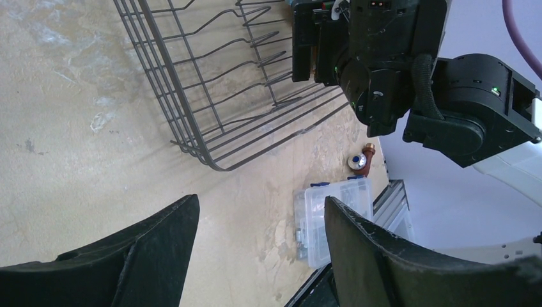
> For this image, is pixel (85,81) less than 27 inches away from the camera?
yes
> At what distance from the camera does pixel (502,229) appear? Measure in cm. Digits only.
65.9
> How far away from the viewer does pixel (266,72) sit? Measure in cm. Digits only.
45.1
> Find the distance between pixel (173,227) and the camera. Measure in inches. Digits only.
4.3
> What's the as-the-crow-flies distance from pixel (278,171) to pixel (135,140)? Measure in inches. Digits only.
9.0
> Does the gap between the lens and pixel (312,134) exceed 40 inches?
no
